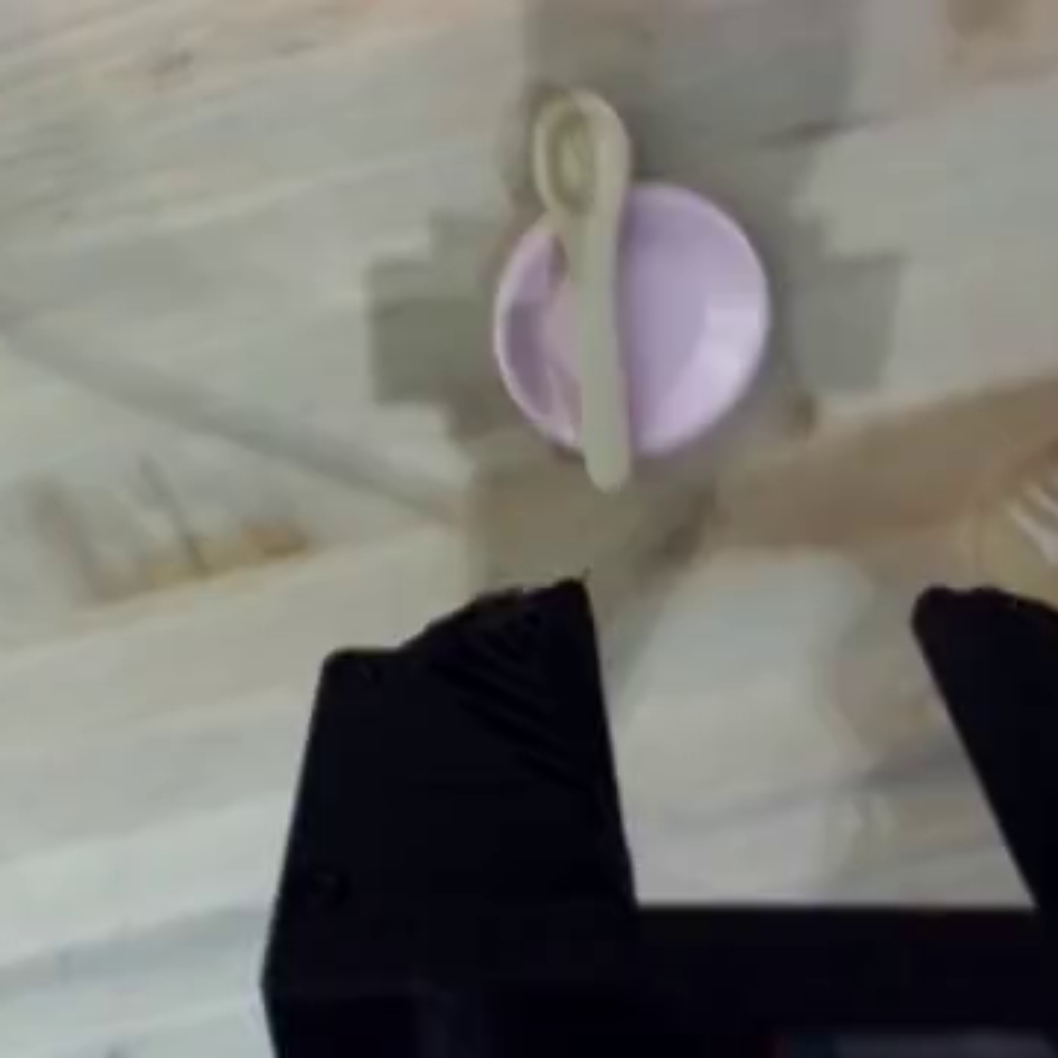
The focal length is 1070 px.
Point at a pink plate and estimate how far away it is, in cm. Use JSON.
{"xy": [633, 318], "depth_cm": 31.4}
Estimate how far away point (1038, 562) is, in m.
0.331
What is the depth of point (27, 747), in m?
0.364
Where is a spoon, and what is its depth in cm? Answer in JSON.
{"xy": [589, 271], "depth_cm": 29.4}
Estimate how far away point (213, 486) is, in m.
0.327
